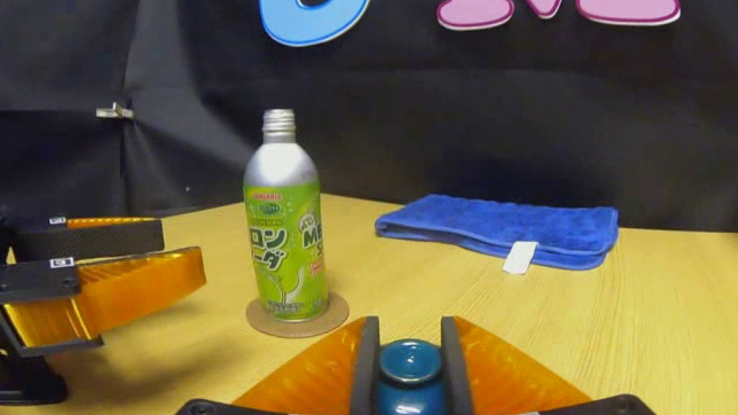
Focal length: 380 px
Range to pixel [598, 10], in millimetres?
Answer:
375 mm
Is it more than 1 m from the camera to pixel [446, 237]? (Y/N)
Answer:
N
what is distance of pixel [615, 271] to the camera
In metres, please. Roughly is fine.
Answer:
0.37 m
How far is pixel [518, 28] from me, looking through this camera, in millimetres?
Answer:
465 mm
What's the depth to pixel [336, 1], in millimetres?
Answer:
620 mm
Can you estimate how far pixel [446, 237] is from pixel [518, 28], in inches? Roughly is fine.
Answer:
15 in
